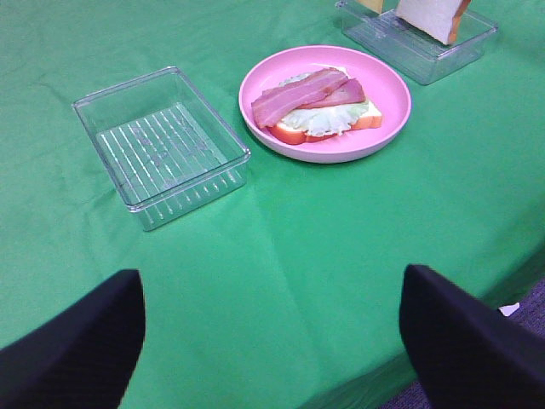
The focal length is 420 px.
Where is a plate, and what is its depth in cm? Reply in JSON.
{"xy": [383, 84], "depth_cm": 55.1}
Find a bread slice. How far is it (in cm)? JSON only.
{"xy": [436, 17], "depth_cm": 62.8}
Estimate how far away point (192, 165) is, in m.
0.487
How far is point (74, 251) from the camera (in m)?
0.415
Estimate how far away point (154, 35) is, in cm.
67.6
